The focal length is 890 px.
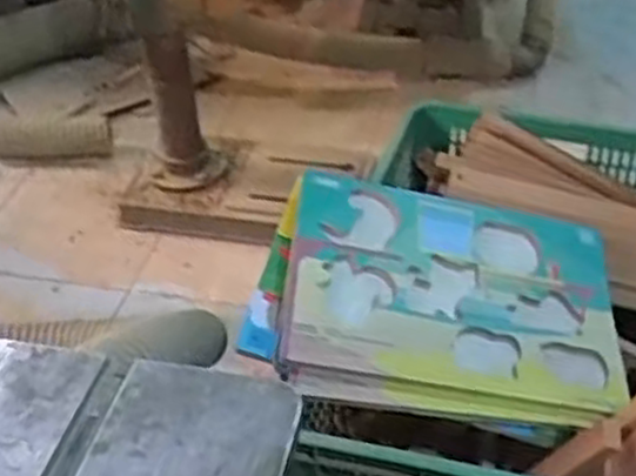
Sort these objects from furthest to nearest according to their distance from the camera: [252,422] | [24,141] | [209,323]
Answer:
[24,141] → [209,323] → [252,422]

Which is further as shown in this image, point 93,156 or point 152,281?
point 93,156

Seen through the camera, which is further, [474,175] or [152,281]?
[152,281]

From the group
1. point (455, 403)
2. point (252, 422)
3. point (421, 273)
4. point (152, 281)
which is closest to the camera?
point (252, 422)

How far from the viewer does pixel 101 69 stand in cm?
190.2

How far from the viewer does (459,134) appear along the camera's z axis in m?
1.237

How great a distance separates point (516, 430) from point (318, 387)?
0.203 metres

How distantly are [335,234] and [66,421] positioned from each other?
44.3 cm

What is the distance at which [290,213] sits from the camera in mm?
977

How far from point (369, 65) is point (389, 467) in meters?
1.225

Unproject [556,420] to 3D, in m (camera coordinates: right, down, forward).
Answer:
(0.232, 0.177, 0.847)

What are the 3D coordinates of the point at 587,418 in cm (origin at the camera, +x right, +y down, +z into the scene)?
(26.3, 17.7, 84.7)

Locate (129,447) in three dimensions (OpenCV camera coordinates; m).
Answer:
(-0.108, 0.121, 0.520)

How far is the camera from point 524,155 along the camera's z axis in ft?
3.814

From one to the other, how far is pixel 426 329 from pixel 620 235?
0.315 m

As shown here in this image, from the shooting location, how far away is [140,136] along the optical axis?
1695 millimetres

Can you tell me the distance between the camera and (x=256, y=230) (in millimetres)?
1492

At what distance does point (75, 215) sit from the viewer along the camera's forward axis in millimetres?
1584

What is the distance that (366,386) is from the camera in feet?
2.712

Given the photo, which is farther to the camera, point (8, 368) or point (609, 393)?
point (609, 393)

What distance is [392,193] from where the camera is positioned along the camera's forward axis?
967 millimetres

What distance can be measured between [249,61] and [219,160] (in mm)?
446

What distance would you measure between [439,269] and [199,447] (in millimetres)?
468
